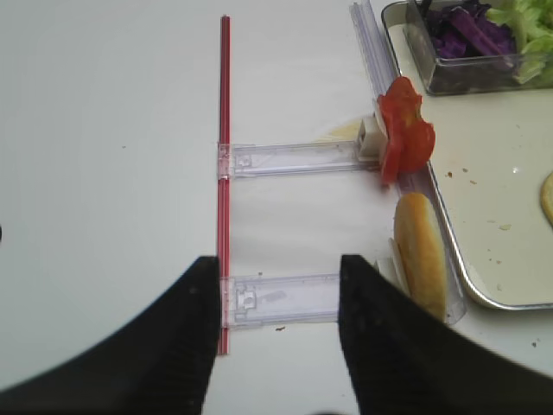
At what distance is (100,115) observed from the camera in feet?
1.468

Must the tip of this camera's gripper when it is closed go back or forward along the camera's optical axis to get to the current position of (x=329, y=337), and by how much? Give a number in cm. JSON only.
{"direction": "forward", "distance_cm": 19.6}

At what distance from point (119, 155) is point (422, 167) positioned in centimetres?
28.4

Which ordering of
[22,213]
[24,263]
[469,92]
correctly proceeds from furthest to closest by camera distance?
[469,92], [22,213], [24,263]

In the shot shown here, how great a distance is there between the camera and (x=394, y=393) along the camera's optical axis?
7.2 centimetres

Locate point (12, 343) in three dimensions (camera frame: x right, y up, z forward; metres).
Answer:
(-0.200, -0.118, 0.322)

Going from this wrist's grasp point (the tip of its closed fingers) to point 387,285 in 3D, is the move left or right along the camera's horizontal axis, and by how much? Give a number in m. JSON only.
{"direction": "right", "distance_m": 0.024}

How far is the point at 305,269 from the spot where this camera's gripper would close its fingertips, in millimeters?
230

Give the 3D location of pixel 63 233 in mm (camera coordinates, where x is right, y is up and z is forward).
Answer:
(-186, -40, 371)

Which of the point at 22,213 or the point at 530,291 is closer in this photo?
the point at 530,291

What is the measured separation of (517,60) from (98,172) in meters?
0.421

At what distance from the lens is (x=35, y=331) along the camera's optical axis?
32.6 centimetres

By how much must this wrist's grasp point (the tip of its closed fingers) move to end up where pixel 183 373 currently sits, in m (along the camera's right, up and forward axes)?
(-0.019, -0.007, -0.041)

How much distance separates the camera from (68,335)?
0.324 metres

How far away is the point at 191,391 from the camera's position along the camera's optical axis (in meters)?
0.087

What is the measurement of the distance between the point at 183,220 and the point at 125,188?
0.224 ft

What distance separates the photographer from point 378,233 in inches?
14.25

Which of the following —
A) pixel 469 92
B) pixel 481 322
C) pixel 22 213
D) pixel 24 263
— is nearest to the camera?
pixel 481 322

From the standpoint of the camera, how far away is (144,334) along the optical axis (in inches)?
3.02

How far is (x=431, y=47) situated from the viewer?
43.2 centimetres

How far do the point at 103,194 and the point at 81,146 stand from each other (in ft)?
0.217

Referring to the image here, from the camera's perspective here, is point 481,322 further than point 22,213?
No

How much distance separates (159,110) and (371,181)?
0.232m

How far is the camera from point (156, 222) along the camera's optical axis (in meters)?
0.375

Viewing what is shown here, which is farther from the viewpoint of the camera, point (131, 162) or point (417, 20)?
point (417, 20)

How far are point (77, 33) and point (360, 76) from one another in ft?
1.143

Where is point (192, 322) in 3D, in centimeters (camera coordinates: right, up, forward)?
(-1.8, -2.8, 8.8)
